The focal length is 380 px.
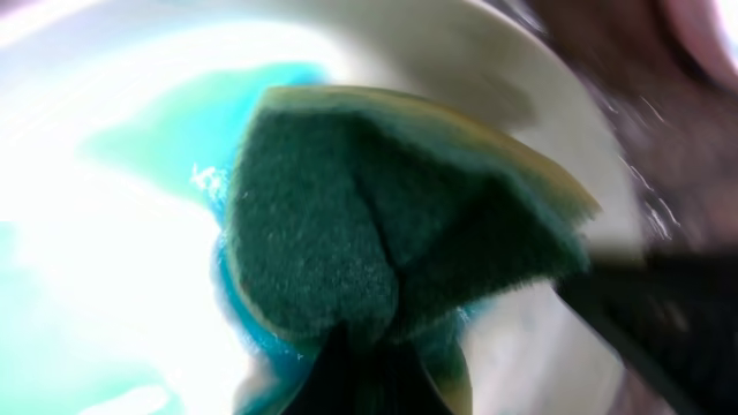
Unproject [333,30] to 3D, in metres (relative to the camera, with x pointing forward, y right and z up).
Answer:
(0.080, -0.008, 0.038)

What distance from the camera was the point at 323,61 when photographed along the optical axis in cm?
8.2

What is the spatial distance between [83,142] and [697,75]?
0.555ft

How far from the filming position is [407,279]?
0.10 m

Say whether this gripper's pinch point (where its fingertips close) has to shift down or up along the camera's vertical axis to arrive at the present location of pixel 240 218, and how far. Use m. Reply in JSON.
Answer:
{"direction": "up", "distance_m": 0.031}

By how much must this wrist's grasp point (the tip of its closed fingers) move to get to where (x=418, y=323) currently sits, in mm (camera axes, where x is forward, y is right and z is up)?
(2, 13, 4)

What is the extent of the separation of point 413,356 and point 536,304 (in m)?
0.07

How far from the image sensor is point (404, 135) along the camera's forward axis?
0.299ft

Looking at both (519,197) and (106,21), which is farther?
(519,197)

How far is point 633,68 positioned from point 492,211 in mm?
61

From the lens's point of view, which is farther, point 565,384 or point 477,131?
point 565,384

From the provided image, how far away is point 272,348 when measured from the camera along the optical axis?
9.8 cm

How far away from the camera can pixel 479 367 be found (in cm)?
12.8

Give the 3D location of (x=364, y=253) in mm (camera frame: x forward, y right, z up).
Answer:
(93, -1, -11)

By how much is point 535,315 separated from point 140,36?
0.13 metres

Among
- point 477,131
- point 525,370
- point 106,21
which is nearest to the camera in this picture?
point 106,21

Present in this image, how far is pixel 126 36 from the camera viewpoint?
0.228 ft

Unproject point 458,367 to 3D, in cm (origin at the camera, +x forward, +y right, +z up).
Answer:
(12.2, 2.9, -5.2)

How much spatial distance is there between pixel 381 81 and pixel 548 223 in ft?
0.22

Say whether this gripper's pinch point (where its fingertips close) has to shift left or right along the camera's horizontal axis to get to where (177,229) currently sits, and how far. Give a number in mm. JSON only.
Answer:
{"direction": "left", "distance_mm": 42}

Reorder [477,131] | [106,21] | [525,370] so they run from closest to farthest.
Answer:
[106,21]
[477,131]
[525,370]

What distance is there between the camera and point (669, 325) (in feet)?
0.34

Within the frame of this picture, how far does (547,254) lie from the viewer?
0.12 m

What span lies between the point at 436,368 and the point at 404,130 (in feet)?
0.24

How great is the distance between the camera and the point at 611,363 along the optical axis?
0.483 ft

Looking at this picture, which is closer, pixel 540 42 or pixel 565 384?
pixel 540 42

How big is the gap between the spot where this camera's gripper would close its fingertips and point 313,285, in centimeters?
2.0
